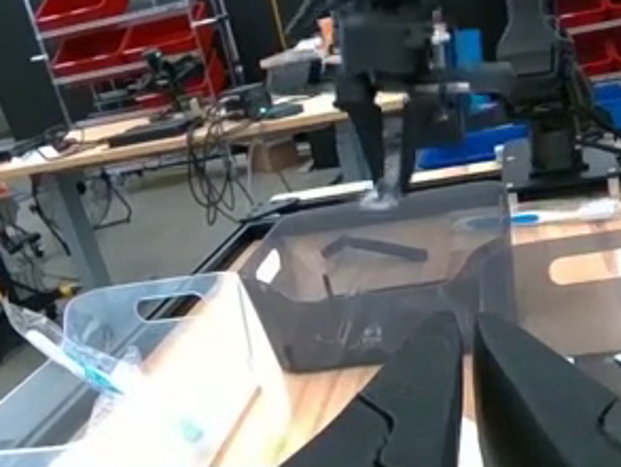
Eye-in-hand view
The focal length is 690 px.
Of point (x=615, y=60) and point (x=111, y=5), which lies nearer to the camera?
Point (x=615, y=60).
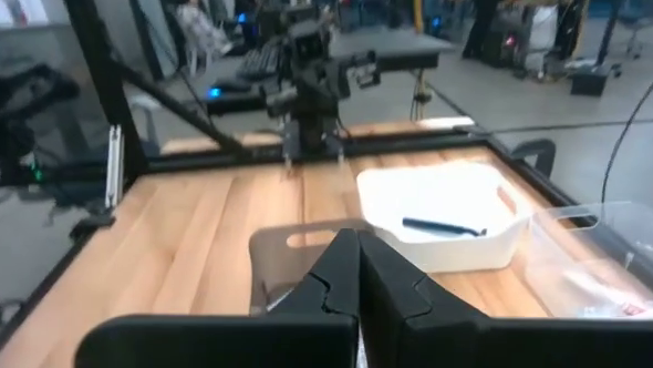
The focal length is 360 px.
Of point (x=423, y=198) and point (x=553, y=103), which lies nearer to the camera?
Point (x=423, y=198).
